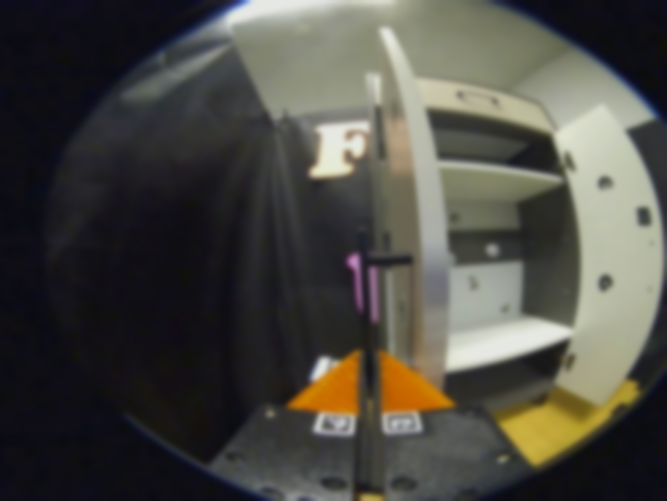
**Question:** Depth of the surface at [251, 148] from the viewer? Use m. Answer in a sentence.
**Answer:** From where the picture was taken, the surface at [251, 148] is about 0.663m away.

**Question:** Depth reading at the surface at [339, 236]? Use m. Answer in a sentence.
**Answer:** From where the picture was taken, the surface at [339, 236] is about 0.788m away.

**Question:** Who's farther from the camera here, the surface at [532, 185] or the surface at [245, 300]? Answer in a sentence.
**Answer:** Between the surface at [245, 300] and the surface at [532, 185], the one that lies farther from the camera is the surface at [245, 300].

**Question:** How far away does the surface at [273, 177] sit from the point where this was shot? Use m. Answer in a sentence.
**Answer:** The surface at [273, 177] has a depth from the camera of 0.842m.

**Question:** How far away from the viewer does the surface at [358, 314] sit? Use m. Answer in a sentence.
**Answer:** In camera coordinates, the surface at [358, 314] has a depth of 0.770m.

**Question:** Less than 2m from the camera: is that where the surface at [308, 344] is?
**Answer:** Yes.

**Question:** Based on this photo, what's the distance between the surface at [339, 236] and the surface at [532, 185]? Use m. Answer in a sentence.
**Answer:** Between the surface at [339, 236] and the surface at [532, 185], the distance is 0.644m.

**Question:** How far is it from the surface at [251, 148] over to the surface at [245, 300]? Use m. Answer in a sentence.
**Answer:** The estimated distance from the surface at [245, 300] to the surface at [251, 148] is 0.564m.

